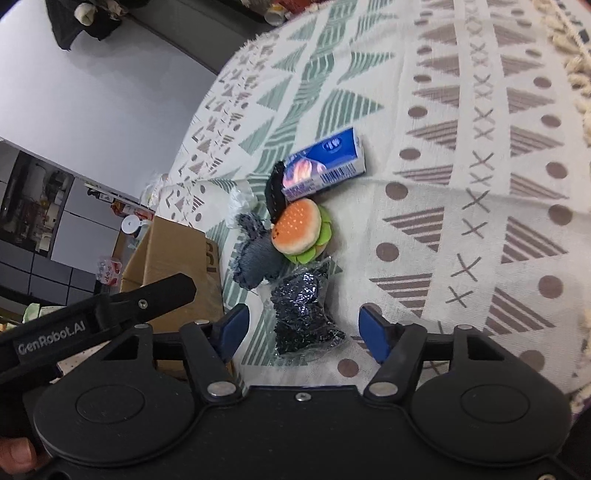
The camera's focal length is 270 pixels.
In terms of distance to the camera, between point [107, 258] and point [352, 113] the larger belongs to point [107, 258].
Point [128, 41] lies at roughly one hundred centimetres from the camera.
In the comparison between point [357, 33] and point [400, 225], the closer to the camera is point [400, 225].
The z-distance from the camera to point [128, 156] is one hundred twenty-two centimetres.
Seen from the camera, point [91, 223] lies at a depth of two hundred three centimetres.
